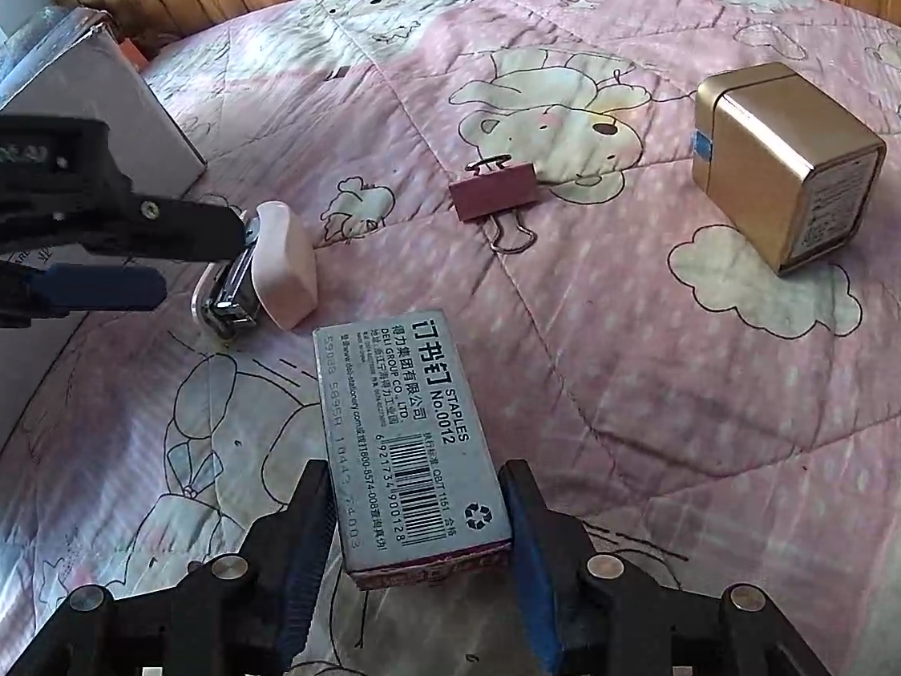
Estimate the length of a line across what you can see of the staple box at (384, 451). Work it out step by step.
True span ≈ 3.7 cm
Opposite edges: (329, 462), (484, 434)
Apparent span = √((484 - 329)² + (462 - 434)²) = 158 px
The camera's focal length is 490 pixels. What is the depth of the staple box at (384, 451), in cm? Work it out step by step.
Depth = focal length × true span / apparent span = 490 × 3.7 / 158 = 11.5 cm
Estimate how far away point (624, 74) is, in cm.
19.9
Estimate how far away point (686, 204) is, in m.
0.149
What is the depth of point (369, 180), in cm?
21.0
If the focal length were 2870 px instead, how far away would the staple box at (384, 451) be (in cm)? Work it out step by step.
Depth = focal length × true span / apparent span = 2870 × 3.7 / 158 = 67.2 cm
